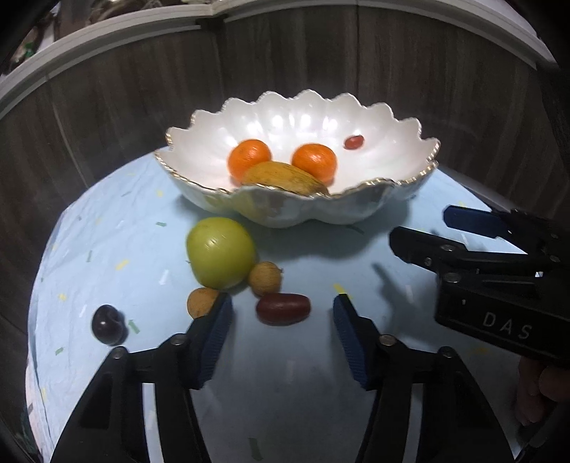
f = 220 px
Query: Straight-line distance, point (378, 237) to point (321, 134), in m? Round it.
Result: It's about 0.20 m.
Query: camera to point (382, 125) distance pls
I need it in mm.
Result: It's about 240 mm away.
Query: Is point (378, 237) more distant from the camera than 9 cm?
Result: yes
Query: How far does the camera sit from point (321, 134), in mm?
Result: Maybe 293 mm.
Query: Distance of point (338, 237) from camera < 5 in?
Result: no
